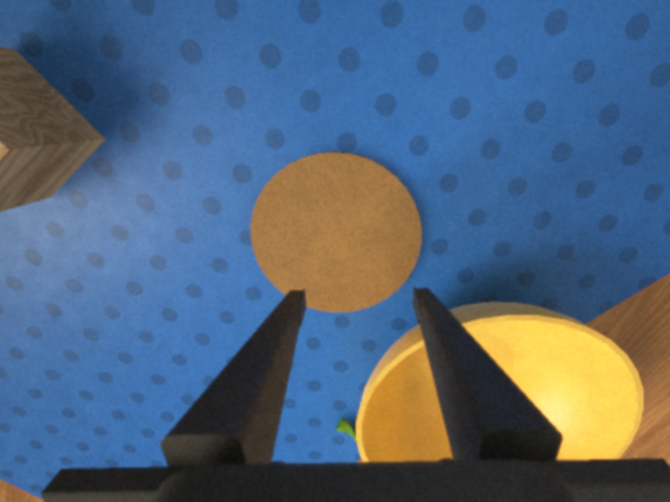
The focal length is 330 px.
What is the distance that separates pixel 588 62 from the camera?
0.149 meters

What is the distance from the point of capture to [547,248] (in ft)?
0.612

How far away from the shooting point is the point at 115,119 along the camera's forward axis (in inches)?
7.06

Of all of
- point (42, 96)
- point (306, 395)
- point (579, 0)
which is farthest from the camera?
point (306, 395)

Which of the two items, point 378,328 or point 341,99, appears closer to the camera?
point 341,99

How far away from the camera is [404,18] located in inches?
5.89

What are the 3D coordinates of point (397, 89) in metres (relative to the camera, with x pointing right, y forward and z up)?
(0.032, 0.161, 0.080)

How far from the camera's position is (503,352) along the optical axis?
21.3 cm

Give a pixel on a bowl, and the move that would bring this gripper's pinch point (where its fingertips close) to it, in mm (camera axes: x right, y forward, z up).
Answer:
(535,360), offset (124, 58, -53)

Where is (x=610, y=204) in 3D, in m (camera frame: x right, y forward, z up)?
(0.157, 0.173, 0.026)

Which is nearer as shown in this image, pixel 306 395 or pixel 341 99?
pixel 341 99

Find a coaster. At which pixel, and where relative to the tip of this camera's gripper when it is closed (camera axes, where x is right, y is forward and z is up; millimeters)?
(337, 232), offset (-10, 37, 32)

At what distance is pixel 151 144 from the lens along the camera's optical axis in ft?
0.600

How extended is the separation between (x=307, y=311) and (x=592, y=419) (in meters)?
0.189

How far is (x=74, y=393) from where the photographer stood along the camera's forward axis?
0.859ft

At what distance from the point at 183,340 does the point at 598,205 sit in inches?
10.76

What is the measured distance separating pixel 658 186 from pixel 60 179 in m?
0.325

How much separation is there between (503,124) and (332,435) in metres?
0.250

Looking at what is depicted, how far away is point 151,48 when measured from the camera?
0.165 meters
